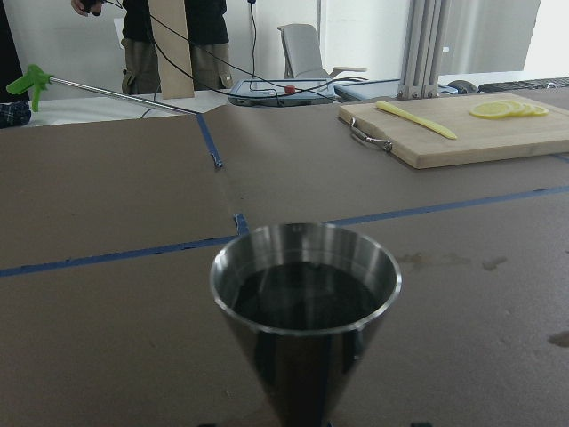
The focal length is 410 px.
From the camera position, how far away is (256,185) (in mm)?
434

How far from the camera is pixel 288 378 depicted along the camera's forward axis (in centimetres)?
11.8

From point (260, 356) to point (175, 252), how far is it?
0.747 feet

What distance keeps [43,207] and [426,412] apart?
0.369 m

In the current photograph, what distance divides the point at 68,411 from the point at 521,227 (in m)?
0.357

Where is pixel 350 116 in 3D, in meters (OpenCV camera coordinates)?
(0.098, -0.149, 0.617)

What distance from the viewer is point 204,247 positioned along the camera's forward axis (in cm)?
33.0

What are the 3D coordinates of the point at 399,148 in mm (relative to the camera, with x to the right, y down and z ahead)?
(137, -81, 495)

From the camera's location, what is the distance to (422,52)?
0.706m

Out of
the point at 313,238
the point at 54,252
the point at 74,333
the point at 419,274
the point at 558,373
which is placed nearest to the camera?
the point at 313,238

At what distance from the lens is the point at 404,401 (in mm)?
206

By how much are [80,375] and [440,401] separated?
0.617 ft

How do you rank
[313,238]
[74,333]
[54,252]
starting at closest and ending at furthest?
[313,238]
[74,333]
[54,252]

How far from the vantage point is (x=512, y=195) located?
411mm

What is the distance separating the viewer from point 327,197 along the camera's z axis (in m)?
0.408

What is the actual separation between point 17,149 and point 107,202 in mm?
229

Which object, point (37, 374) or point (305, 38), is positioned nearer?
point (37, 374)

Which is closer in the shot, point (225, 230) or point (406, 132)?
point (225, 230)

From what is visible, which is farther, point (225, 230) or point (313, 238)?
point (225, 230)

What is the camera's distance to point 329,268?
0.131m

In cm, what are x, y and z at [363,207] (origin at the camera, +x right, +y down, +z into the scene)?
(7.4, -0.8, 38.8)

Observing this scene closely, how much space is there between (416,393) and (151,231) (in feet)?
0.796

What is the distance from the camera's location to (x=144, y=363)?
229 mm
